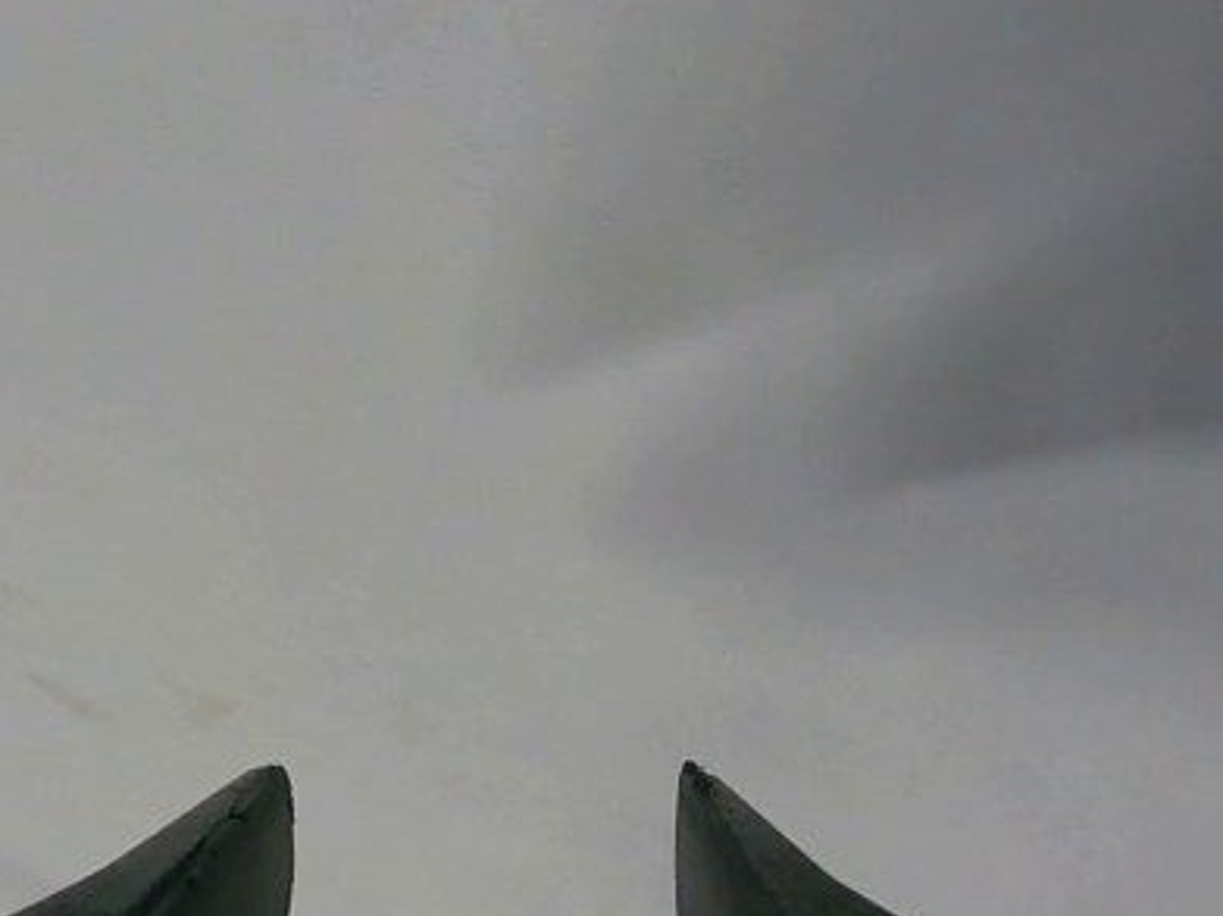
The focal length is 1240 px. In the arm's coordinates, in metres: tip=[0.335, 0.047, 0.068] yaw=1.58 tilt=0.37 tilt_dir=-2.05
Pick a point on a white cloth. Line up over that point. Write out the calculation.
White cloth: at (473, 361)
Where the gripper would land: (607, 543)
Gap right in the image: about -0.021 m
Gap up in the image: about 0.028 m
Image right, in the arm's axes = (cos(yaw), sin(yaw)) = (cos(1.58), sin(1.58)) = (-0.009, 1.000)
Image up, in the arm's axes = (-sin(yaw), cos(yaw)) = (-1.000, -0.009)
Move = gap right * image right + gap up * image up = -0.021 * (-0.009, 1.000) + 0.028 * (-1.000, -0.009) = (-0.028, -0.021) m
Target = tip + move = (0.335, 0.047) + (-0.028, -0.021) = (0.307, 0.026) m
Length of the move = sqrt((-0.028)^2 + (-0.021)^2) = 0.035 m
Lined up before moving (within 0.02 m)? 0.035 >= 0.02, so no
